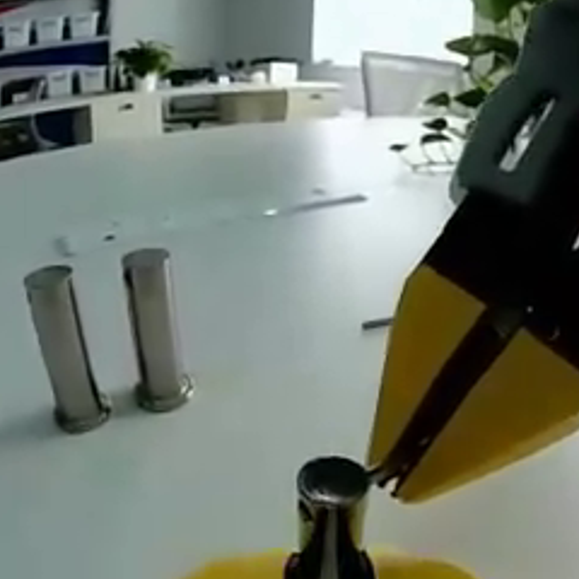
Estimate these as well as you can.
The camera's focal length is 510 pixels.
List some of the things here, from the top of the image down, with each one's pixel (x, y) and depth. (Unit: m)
white storage bin: [49, 30]; 3.884 m
green potted plant: [145, 61]; 2.824 m
white storage bin: [92, 80]; 4.308 m
gray mesh chair: [394, 85]; 1.556 m

